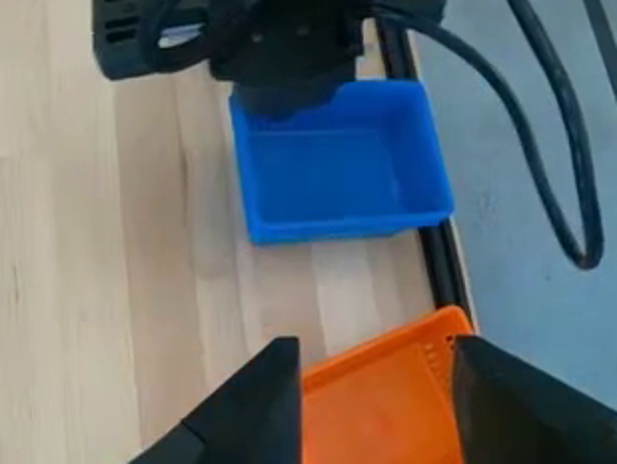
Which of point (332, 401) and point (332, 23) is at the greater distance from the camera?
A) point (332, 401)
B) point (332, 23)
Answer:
A
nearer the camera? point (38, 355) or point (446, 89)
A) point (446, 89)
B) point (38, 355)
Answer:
B
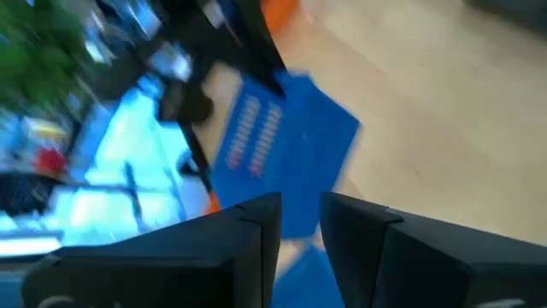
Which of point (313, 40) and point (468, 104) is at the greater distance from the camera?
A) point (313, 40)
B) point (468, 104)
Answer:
A
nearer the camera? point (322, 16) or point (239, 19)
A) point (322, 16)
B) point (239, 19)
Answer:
B
